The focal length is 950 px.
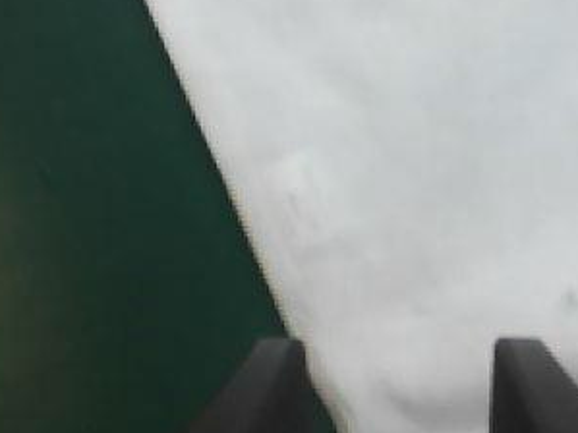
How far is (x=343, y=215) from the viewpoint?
209 mm

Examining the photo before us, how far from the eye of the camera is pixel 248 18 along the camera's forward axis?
0.664 feet

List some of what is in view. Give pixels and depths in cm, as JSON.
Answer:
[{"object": "shirt", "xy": [561, 29], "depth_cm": 21.0}]

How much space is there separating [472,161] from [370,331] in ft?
0.147

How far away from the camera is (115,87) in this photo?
20.4cm

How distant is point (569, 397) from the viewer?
9.8 centimetres

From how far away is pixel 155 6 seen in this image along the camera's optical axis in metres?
0.199

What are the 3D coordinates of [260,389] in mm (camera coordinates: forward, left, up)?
(102, 3, -18)

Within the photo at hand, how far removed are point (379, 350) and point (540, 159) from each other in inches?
2.28

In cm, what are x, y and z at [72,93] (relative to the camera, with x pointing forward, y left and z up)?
(20.4, 4.5, 2.6)

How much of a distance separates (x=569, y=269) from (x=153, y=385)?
0.099 metres

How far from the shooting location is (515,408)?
3.95 inches

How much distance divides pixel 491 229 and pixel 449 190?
14 mm

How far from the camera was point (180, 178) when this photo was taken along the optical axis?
21.0cm

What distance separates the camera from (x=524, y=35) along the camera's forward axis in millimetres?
209
